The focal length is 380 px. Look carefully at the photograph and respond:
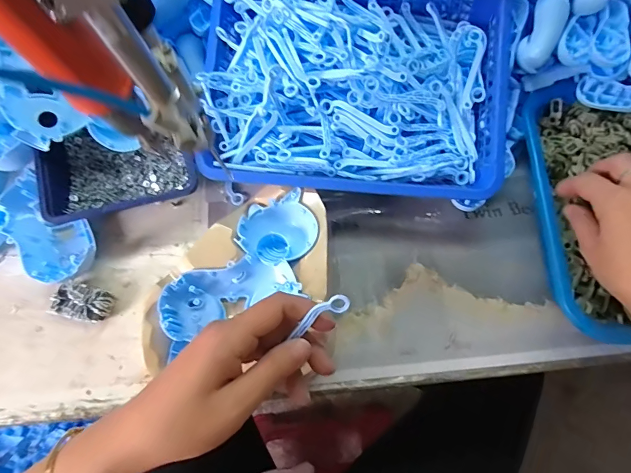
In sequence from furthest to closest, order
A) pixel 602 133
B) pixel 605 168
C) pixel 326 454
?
pixel 326 454 → pixel 602 133 → pixel 605 168

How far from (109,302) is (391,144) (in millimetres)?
315

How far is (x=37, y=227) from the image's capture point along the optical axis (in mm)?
413

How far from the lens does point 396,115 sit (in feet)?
1.18

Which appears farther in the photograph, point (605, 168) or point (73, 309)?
point (73, 309)

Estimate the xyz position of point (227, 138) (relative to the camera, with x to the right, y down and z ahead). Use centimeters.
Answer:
(-8.7, -9.9, 38.8)

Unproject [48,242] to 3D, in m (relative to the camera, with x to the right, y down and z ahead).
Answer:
(-0.270, 0.006, 0.406)

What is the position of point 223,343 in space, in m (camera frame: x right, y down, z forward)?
(-0.053, 0.064, 0.229)

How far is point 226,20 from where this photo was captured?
40.0 centimetres

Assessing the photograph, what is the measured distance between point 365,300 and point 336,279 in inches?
1.44

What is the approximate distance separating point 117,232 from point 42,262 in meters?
0.07

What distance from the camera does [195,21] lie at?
439mm

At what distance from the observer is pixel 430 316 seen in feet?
1.20

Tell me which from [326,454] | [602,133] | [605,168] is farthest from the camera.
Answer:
[326,454]

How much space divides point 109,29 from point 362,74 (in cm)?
25.2

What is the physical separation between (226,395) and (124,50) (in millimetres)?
180

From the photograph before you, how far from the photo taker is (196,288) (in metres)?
0.35

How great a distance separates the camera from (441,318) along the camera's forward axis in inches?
14.40

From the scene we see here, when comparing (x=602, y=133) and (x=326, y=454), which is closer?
(x=602, y=133)

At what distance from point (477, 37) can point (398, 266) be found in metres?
0.24

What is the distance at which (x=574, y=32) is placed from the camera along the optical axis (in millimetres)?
339

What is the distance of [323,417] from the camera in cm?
98.1
